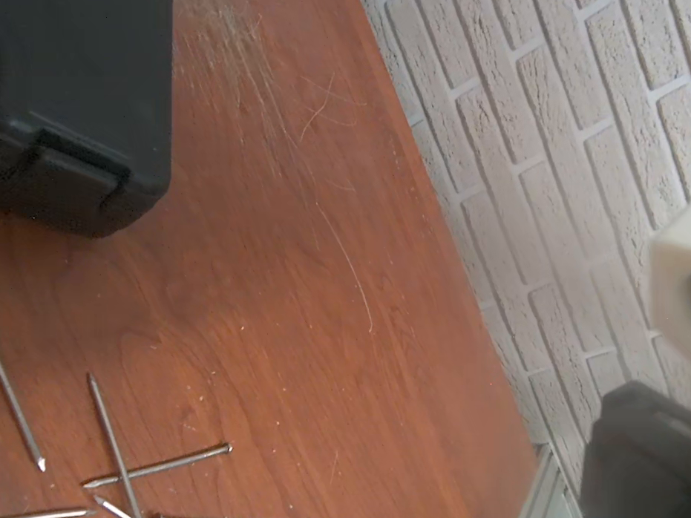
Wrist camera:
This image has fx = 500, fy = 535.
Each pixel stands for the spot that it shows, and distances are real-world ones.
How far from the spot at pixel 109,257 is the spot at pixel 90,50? That's roughly 9.6 centimeters.
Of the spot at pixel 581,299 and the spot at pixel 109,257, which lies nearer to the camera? The spot at pixel 109,257 is closer to the camera.
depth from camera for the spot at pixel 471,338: 59.2 centimeters from the camera.
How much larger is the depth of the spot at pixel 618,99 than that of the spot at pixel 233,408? The gap is 22.5 centimeters.
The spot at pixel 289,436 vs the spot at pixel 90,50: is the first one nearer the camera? No
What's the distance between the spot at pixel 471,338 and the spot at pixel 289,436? They're about 31.3 centimeters apart.
